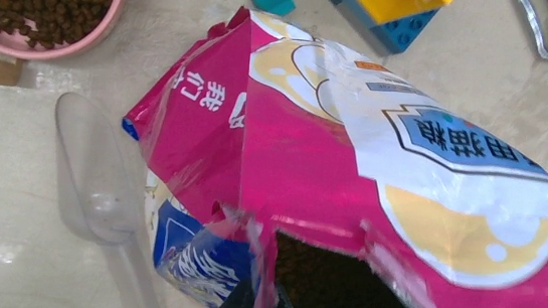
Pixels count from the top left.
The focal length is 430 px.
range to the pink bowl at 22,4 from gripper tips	284 mm
